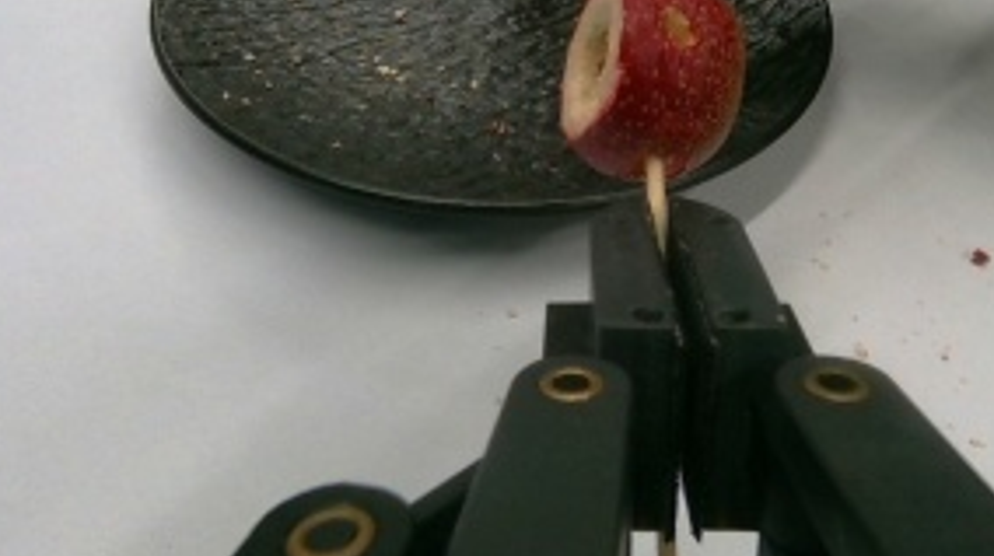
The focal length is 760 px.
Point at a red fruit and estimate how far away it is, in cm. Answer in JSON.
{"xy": [656, 57], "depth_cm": 10.4}
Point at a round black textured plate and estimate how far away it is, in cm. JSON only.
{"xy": [365, 1], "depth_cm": 24.6}
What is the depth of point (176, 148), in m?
0.212
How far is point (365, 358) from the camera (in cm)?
17.1
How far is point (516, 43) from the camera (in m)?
0.240
